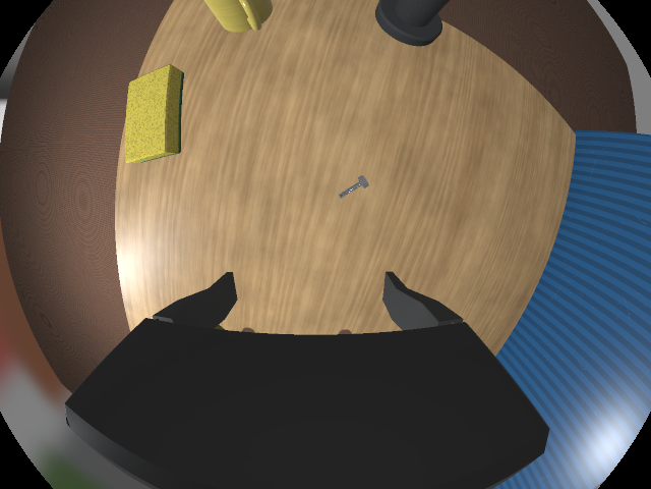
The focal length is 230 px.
What is the depth value of the sponge located at (154, 115)? roughly 18.2 centimeters
By what amount is point (119, 316) deeper than the bolt located at (355, 185)? roughly 84.2 centimeters
In this picture, how far from the camera is point (523, 218)? roughly 27.6 centimeters
Which sits further from the lens, point (579, 271) or point (408, 41)? point (579, 271)
